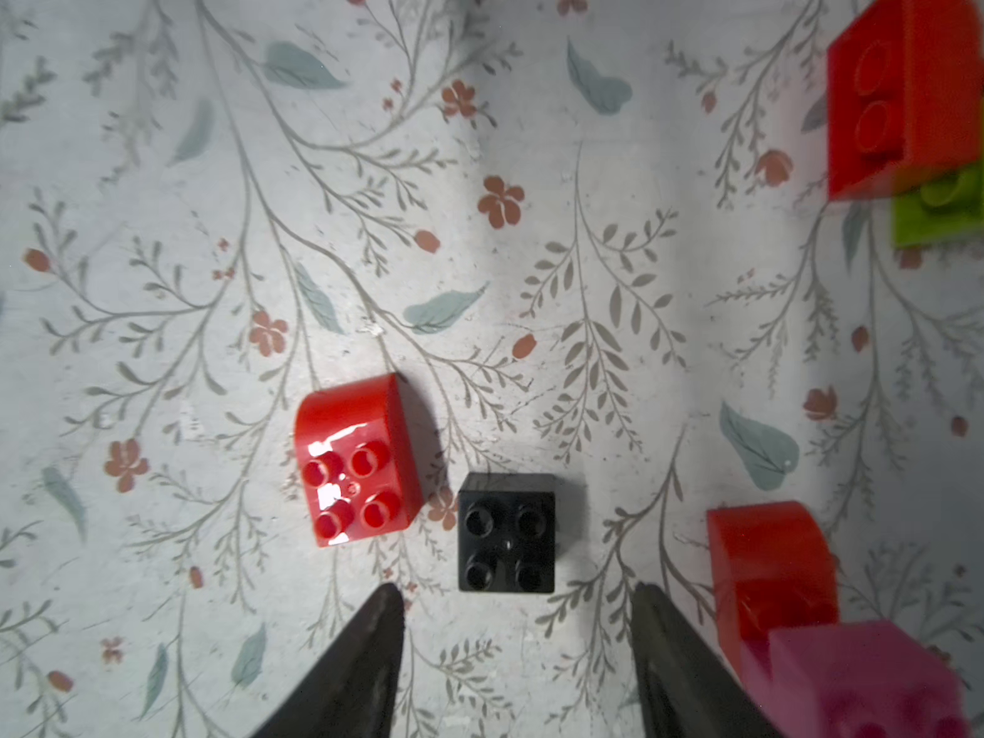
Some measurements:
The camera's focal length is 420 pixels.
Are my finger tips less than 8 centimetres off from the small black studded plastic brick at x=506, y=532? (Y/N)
Y.
